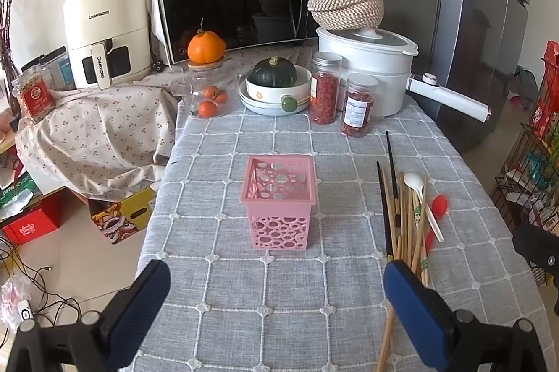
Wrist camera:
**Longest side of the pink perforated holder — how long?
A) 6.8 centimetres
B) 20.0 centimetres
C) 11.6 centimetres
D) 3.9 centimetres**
C)

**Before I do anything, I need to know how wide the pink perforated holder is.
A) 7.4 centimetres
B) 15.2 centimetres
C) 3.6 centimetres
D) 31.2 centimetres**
A)

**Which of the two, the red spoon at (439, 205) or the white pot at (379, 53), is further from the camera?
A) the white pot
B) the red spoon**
A)

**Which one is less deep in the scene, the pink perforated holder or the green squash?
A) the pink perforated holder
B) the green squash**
A)

